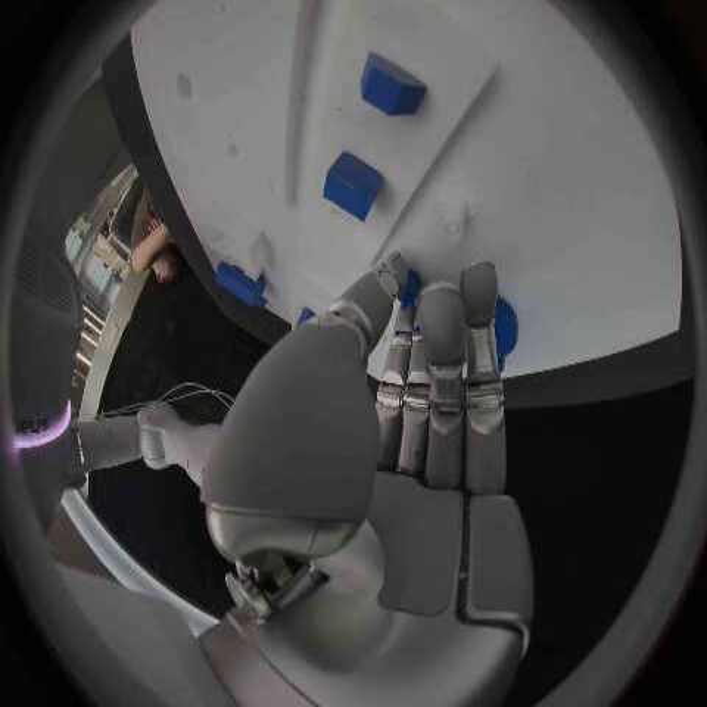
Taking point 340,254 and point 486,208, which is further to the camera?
point 340,254

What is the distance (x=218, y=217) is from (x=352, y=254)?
0.138 meters

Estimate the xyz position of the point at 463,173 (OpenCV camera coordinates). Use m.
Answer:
(0.048, -0.065, 0.069)

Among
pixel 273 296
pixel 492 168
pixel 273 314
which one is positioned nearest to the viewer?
pixel 492 168

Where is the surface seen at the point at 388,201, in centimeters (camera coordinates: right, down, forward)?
(1.5, -6.2, 9.0)

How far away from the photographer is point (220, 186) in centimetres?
11.7

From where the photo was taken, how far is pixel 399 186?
0.081 m

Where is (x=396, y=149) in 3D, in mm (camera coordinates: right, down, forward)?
(17, -70, 68)

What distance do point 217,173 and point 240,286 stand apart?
0.122m

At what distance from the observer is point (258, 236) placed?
6.03 inches

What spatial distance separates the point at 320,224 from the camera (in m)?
0.126

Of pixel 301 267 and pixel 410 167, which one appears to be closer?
pixel 410 167

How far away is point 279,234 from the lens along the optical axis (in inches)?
6.02

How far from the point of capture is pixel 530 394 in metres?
0.180

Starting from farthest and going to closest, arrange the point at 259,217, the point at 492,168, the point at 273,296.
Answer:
the point at 273,296, the point at 259,217, the point at 492,168

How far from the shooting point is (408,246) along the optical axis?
0.118 metres

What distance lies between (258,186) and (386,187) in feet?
0.293

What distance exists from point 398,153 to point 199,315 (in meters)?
1.267

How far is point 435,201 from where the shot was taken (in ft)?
0.283

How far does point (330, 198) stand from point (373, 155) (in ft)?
0.084

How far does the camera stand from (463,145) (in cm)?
6.0

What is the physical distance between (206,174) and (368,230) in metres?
0.141

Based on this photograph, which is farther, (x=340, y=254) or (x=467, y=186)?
(x=340, y=254)
